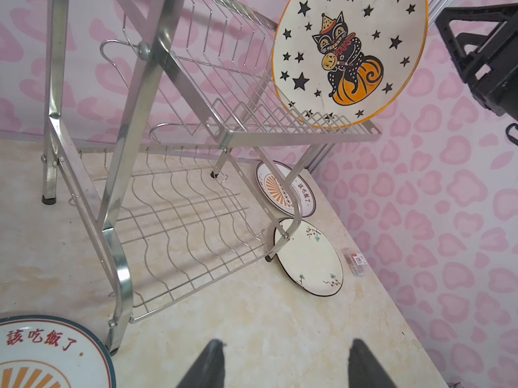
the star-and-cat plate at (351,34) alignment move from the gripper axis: right 0.099 meters / up 0.117 meters
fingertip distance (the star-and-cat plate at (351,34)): 0.400 meters
